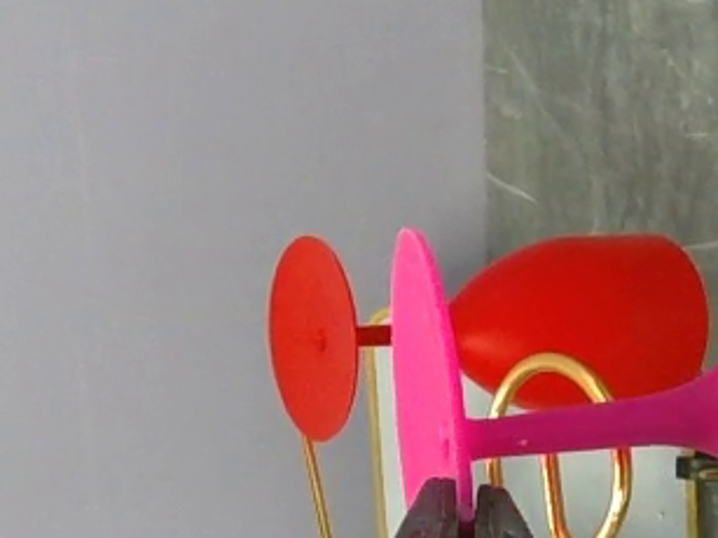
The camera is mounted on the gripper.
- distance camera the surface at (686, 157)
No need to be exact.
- 53 cm.
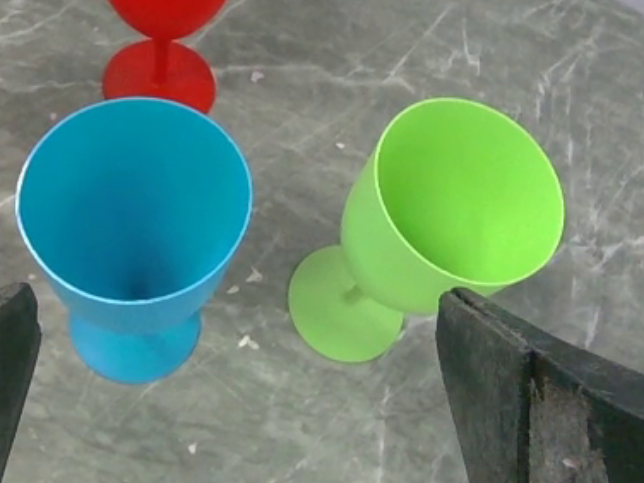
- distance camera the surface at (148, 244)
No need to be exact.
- 32 cm.
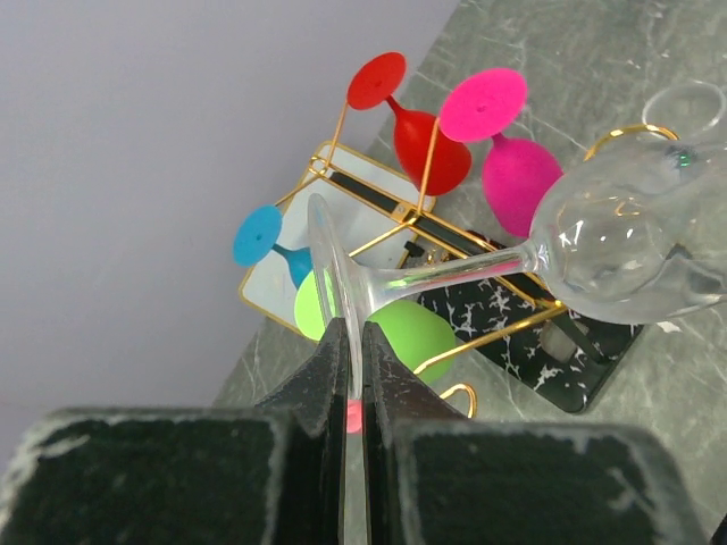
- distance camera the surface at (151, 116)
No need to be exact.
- 61 cm.
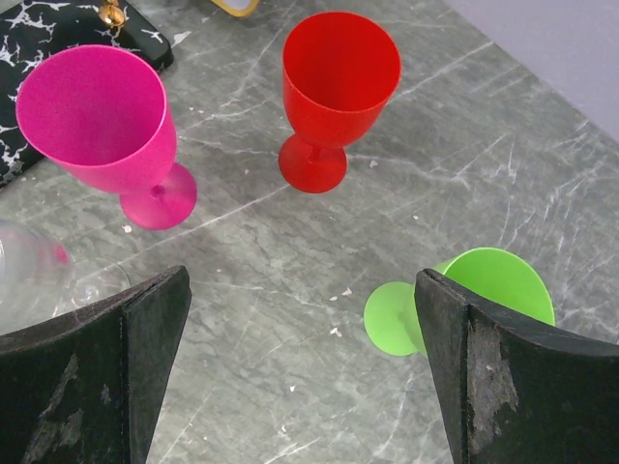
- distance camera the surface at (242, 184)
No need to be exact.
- 40 cm.
